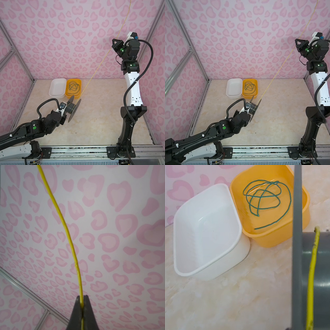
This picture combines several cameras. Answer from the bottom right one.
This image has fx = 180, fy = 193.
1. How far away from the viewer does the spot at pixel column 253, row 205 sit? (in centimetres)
51.3
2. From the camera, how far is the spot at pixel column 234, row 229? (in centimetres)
50.0
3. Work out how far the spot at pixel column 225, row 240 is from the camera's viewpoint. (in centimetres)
49.4
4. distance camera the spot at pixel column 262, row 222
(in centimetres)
46.3
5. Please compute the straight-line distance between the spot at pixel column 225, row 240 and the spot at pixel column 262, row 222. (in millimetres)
107
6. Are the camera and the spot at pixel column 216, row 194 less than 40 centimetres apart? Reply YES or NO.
NO
